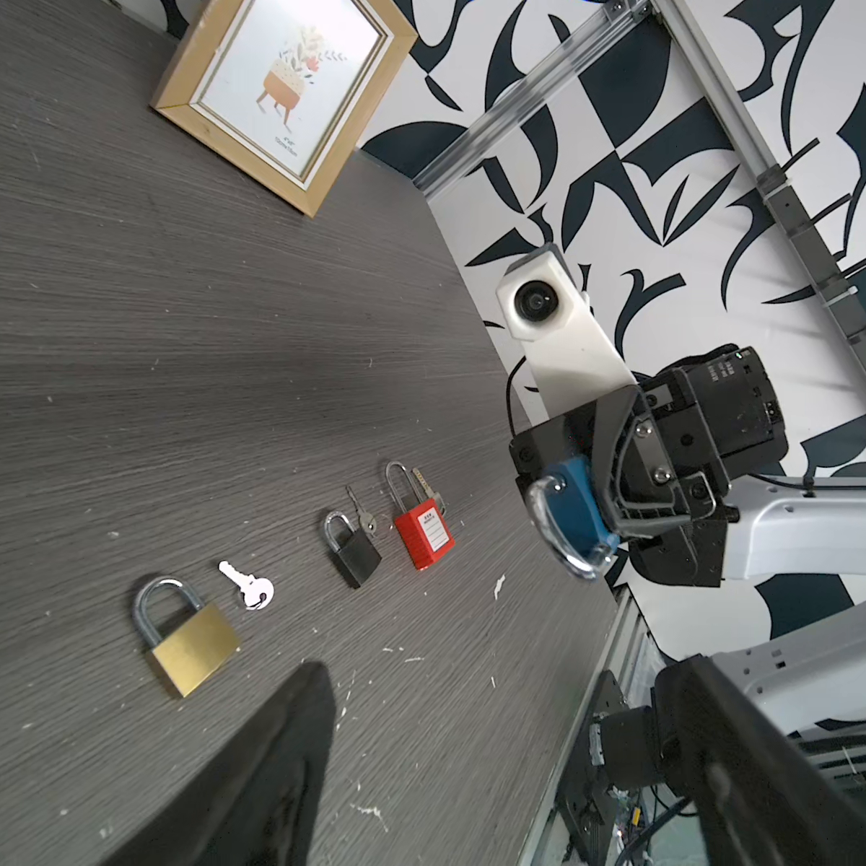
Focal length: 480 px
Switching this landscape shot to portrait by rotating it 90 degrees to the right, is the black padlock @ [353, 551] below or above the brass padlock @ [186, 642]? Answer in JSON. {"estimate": "below"}
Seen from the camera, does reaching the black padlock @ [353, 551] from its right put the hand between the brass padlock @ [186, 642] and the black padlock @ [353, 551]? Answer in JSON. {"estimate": "no"}
